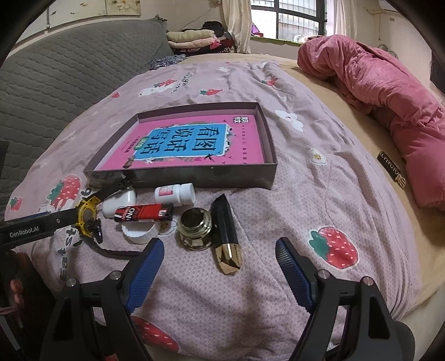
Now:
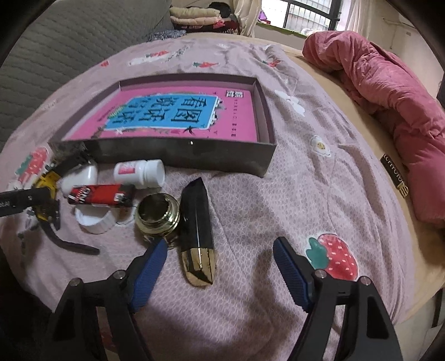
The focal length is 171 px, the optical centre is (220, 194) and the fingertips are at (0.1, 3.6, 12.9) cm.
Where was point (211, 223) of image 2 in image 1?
[235, 227]
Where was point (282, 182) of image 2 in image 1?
[285, 191]
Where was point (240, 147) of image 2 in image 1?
[251, 168]
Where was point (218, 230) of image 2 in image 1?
[240, 231]
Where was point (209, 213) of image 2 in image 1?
[232, 220]
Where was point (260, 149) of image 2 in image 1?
[266, 168]
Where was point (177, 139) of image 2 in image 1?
[201, 166]
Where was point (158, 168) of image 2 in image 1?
[190, 189]
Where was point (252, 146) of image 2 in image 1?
[260, 167]
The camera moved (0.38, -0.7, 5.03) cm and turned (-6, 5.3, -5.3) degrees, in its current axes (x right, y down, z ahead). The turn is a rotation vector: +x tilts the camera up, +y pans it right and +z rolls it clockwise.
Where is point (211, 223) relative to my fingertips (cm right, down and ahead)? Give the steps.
In image 1: (235, 227)
Lens distortion: small
Without the rotation = (235, 227) rotated by (6, -5.3, 5.3) degrees = (217, 209)
Disparity in y = 209 - 223 = -14 px
Pixels from centre = 209 - 194 = 15 px
Depth = (focal length · move down - pixels from centre · move ahead) / disparity = (171 · (-0.7) - 15 · 5.03) / (-14) = (-119.7 - 75.45) / (-14) = -195.15 / (-14) = 13.9 cm
Right of the camera = (x - centre x) · depth / focal length = (211 - 220) · 13.9 / 171 = -0.7 cm
Down from the camera = (y - centre y) · depth / focal length = (223 - 194) · 13.9 / 171 = 2.4 cm
From the fingertips = (right, down, depth) - fingertips = (-0.7, 2.4, 13.9) - (0.1, 3.6, 12.9) = (-0.8, -1.2, 1.0) cm
Between the fingers? maybe
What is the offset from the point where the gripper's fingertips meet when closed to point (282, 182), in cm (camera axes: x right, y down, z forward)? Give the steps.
In image 1: (285, 191)
Lens distortion: too large to triangulate
Estimated depth ≈ 15.7 cm
Right of the camera ≈ 5.9 cm
Down from the camera ≈ -1.2 cm
From the fingertips = (right, down, depth) - fingertips = (5.9, -1.2, 15.7) - (0.1, 3.6, 12.9) = (5.8, -4.8, 2.8) cm
Between the fingers? no
